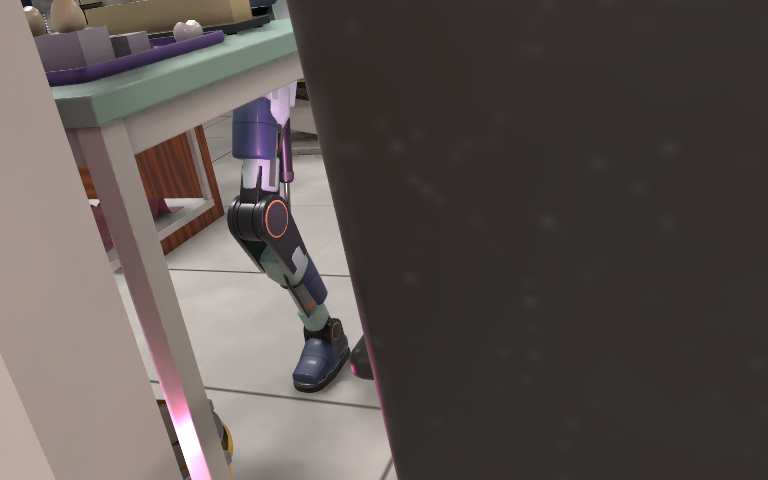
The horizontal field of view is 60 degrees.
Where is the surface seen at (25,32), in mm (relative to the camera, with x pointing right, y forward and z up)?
(-224, 413, 129)

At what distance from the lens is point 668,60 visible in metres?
0.139

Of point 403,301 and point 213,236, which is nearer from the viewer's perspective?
point 403,301

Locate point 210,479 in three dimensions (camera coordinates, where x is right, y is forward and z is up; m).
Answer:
(-0.176, 0.672, -0.243)

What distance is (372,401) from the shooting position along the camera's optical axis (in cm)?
150.4

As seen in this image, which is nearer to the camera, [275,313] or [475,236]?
[475,236]

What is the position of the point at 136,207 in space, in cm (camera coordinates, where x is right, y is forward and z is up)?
(-21.2, 56.7, 2.8)

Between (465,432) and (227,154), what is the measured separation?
150.10 inches

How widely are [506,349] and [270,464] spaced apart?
1273 mm

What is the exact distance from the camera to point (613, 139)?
151 mm

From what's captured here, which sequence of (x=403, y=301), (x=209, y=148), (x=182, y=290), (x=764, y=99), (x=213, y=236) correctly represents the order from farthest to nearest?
(x=209, y=148), (x=213, y=236), (x=182, y=290), (x=403, y=301), (x=764, y=99)

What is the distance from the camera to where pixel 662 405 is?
0.599 feet

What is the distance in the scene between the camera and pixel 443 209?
0.175m

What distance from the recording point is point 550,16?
0.142 m

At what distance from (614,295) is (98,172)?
0.487 m

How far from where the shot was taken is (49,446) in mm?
433

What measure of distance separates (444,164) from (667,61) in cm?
5.6

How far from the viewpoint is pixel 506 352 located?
7.55 inches

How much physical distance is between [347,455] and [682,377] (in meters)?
1.251

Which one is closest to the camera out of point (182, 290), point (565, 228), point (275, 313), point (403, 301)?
point (565, 228)

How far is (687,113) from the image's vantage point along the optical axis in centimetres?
14.3

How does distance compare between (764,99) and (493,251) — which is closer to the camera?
(764,99)

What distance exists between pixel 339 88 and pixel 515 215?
55mm
